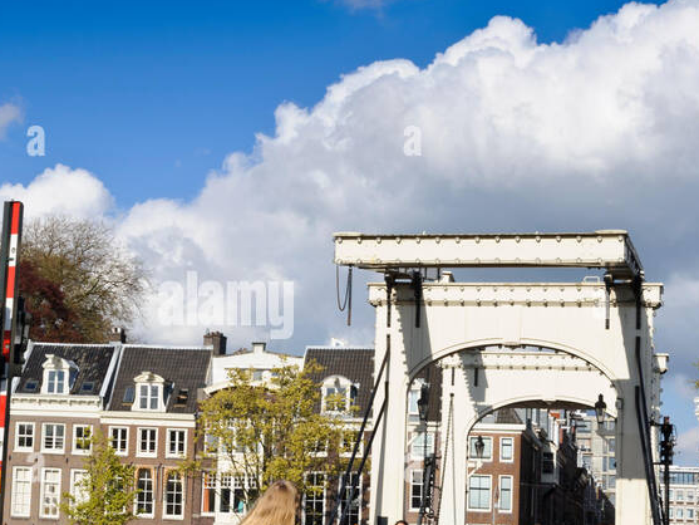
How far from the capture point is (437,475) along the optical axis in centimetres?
4154

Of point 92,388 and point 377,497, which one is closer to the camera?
point 377,497

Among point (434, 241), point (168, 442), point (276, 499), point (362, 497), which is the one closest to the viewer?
point (276, 499)

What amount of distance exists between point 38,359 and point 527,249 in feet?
119

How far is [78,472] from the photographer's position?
55.7m

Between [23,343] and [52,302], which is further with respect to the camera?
[52,302]

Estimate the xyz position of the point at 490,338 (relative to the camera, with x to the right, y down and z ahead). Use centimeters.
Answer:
(281, 154, 2805)

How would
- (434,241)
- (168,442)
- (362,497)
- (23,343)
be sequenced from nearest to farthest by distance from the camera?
(23,343), (434,241), (362,497), (168,442)

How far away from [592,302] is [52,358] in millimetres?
34321

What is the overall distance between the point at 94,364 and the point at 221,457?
36.5 feet

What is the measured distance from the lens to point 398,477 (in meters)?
27.2

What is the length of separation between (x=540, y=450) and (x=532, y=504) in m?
4.67

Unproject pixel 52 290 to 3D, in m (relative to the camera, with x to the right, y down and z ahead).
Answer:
(-13.28, 1.23, 60.82)

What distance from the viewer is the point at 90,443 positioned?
53.9m

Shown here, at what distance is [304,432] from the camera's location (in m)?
46.4

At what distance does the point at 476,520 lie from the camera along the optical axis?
65.8 metres

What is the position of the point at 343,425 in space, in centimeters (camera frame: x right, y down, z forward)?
(-23, 601, 5091)

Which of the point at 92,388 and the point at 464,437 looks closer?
the point at 464,437

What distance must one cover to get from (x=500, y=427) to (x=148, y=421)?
17684 millimetres

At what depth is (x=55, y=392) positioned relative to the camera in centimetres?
5704

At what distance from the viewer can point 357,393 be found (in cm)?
5542

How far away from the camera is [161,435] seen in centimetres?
5601

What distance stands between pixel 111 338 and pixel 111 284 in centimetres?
293
